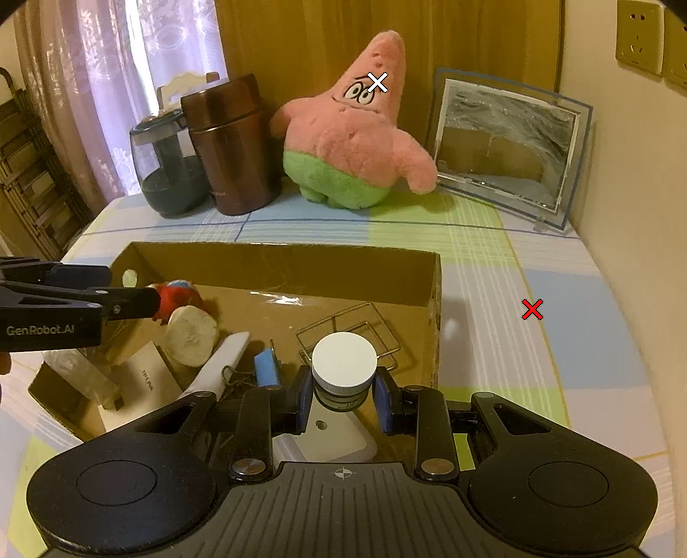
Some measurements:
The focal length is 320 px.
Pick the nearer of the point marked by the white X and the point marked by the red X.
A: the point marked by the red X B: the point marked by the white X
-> A
